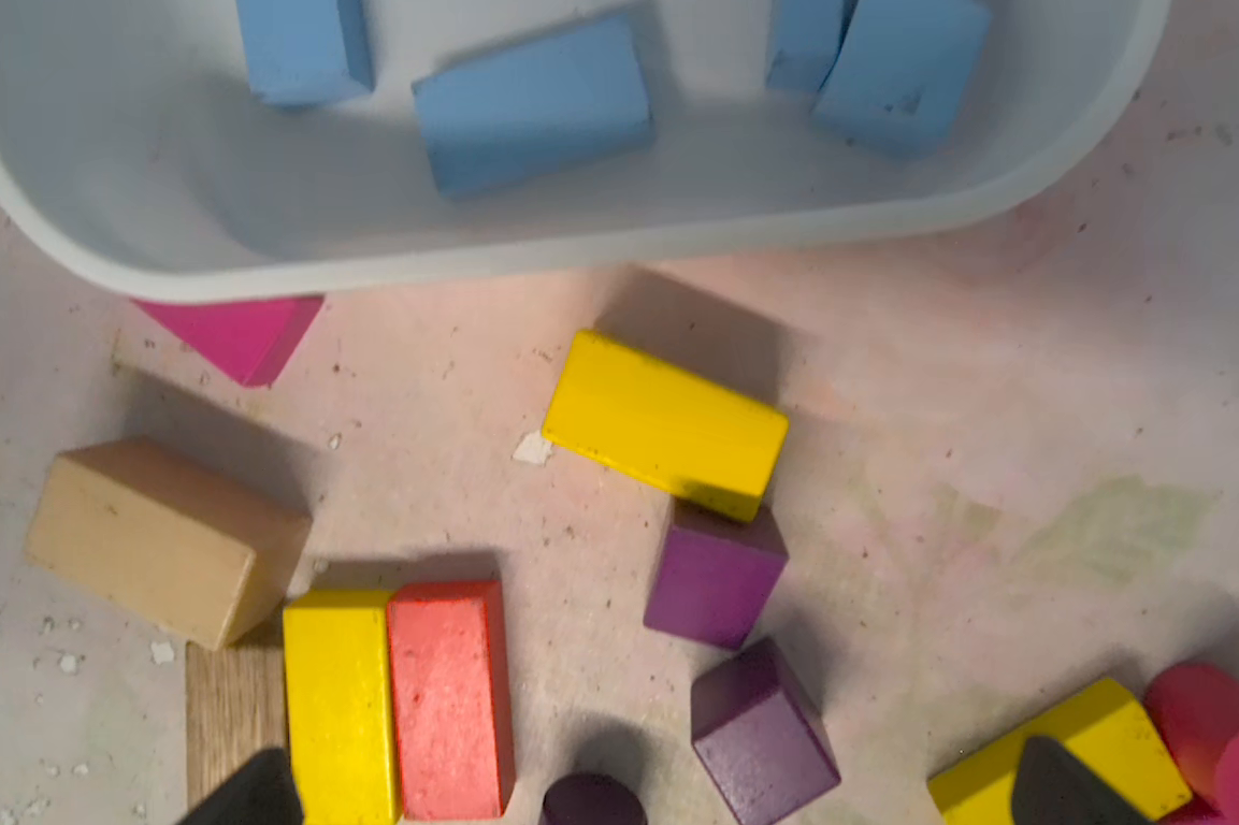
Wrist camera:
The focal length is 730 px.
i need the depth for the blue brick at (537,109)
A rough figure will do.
19 cm.
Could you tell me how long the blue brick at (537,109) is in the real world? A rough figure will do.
6 cm.
